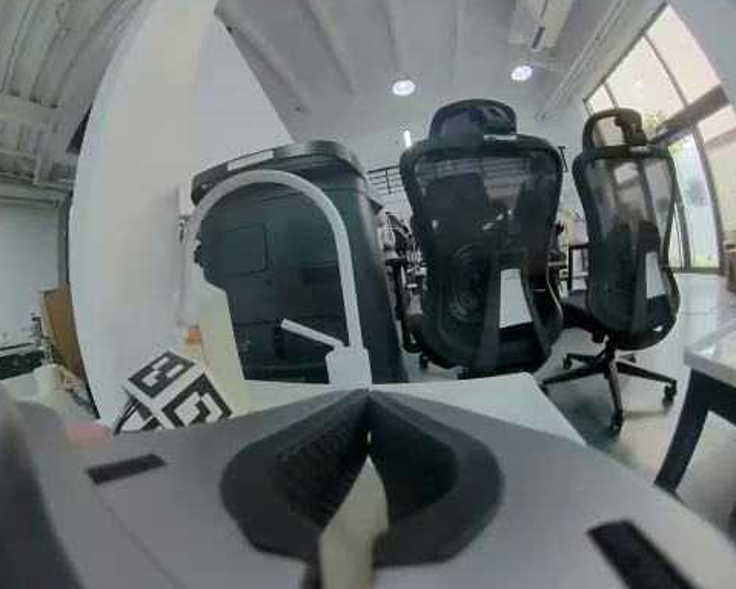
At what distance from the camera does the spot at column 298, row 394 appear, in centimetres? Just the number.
38.8
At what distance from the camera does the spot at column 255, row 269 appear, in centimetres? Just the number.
55.3
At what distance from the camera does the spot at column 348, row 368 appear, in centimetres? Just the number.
28.4
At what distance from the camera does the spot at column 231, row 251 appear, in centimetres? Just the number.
55.8
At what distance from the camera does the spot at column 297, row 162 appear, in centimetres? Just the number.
49.6
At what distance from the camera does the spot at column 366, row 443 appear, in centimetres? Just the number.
10.4
